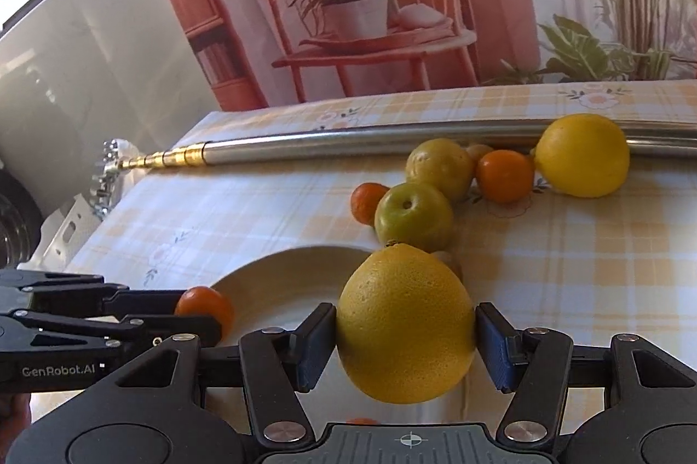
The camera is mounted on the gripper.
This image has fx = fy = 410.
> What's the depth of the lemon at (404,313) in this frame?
4.7 in
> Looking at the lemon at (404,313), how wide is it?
1.7 in
